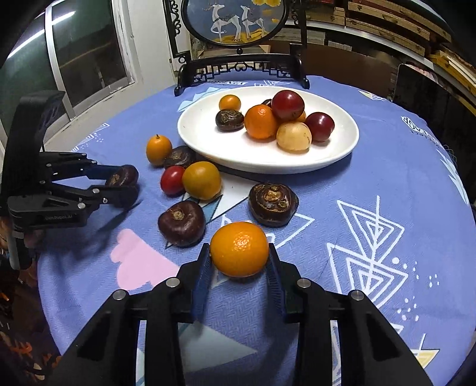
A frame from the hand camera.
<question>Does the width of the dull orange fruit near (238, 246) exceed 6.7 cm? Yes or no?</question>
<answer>No</answer>
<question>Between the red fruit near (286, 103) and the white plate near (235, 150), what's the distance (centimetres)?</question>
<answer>8 cm</answer>
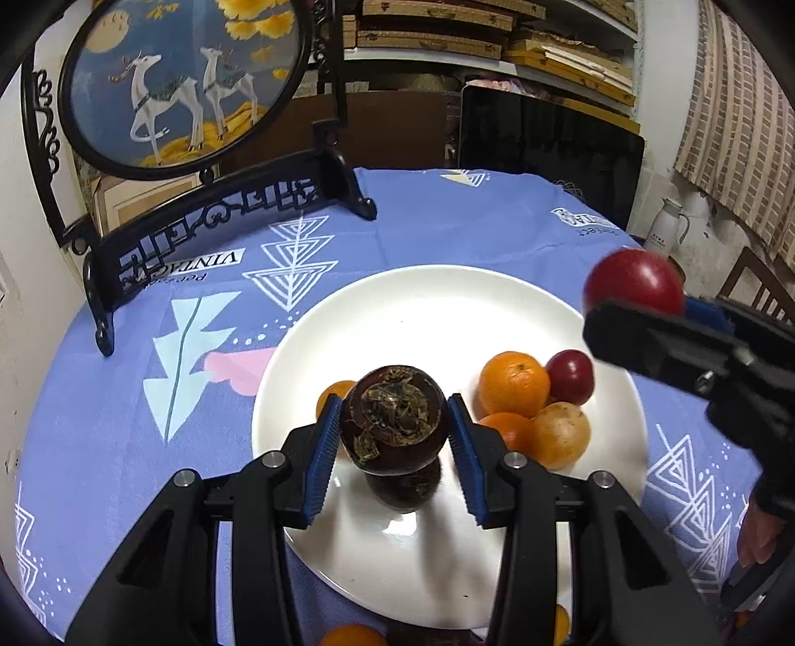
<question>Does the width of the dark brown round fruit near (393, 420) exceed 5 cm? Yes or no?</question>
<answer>No</answer>
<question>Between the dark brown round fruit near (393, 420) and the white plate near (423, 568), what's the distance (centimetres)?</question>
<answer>10 cm</answer>
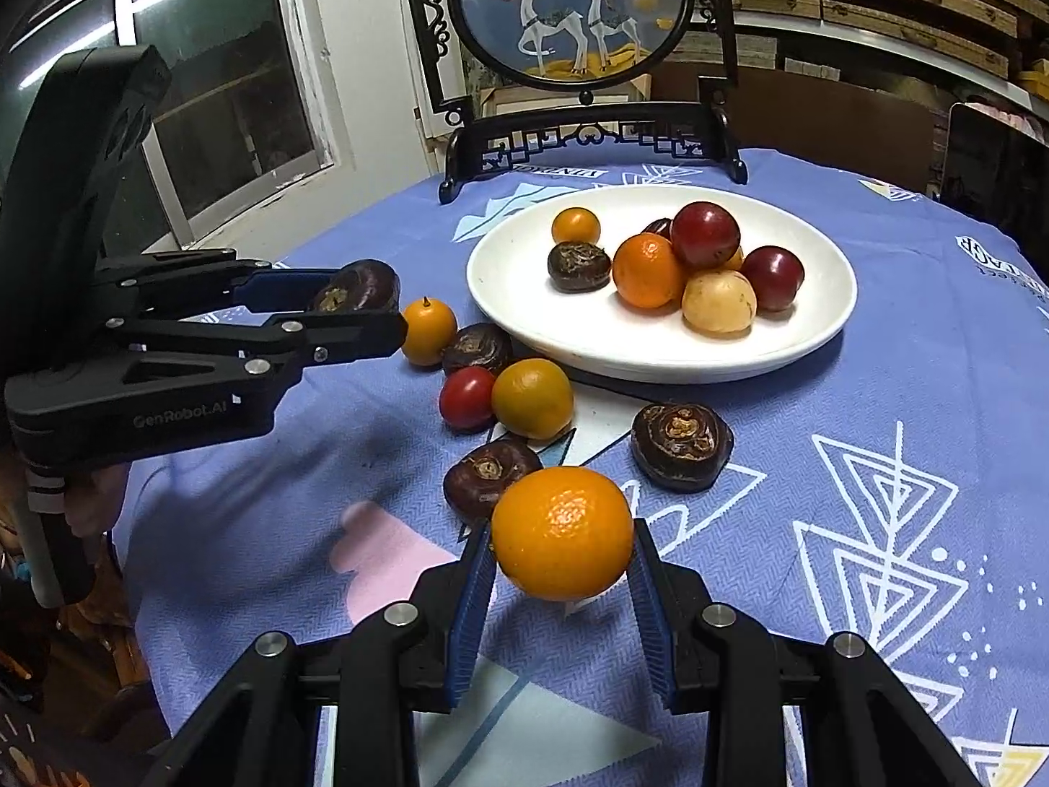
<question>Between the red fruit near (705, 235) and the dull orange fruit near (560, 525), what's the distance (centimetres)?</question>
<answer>18 cm</answer>
